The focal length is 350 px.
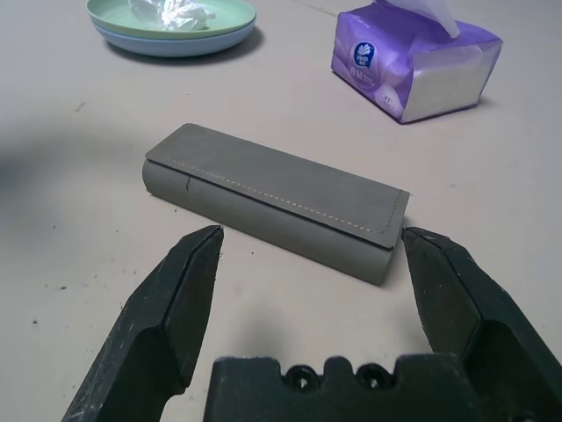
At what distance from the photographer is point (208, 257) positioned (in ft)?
0.354

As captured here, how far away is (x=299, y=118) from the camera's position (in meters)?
0.293

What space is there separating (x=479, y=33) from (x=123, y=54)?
34.7 cm

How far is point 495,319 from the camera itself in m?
0.076

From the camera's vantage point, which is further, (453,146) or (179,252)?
(453,146)

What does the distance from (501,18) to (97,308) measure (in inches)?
27.53

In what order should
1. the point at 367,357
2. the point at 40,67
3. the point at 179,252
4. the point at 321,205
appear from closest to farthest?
1. the point at 179,252
2. the point at 367,357
3. the point at 321,205
4. the point at 40,67

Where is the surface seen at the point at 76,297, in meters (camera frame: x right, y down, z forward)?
(-0.096, 0.042, 0.162)

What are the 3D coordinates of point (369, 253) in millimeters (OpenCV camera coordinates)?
(44, 22, 167)

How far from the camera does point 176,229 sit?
198 mm

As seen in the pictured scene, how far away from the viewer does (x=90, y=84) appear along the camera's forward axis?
0.317 metres

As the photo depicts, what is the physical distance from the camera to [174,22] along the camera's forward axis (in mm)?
360

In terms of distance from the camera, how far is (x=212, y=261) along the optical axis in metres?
0.112

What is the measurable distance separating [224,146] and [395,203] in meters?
0.108

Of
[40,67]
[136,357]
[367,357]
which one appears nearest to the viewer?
[136,357]

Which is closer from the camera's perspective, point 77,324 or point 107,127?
point 77,324

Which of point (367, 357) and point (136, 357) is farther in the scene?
point (367, 357)

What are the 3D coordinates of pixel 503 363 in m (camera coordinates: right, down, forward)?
(0.049, 0.034, 0.074)

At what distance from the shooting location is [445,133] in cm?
29.1

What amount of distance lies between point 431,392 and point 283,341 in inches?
4.17

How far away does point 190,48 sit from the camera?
35.1cm

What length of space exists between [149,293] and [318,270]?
11.4cm

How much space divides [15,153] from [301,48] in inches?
12.38
